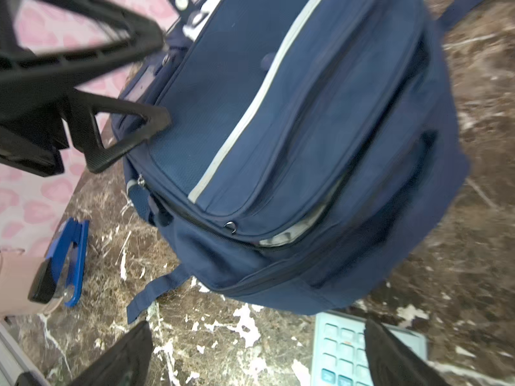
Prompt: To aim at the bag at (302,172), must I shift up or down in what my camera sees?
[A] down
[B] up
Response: [B] up

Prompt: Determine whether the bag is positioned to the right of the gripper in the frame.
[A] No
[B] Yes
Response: [B] Yes

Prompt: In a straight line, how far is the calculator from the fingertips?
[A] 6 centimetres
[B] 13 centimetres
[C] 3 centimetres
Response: [B] 13 centimetres

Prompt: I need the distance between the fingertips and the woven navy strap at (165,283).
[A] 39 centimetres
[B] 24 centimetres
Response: [B] 24 centimetres

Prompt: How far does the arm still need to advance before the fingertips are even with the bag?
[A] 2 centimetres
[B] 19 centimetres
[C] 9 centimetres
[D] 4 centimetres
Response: [C] 9 centimetres

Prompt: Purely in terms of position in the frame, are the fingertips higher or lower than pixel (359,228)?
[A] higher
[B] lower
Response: [B] lower

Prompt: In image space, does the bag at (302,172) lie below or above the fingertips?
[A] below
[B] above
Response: [B] above

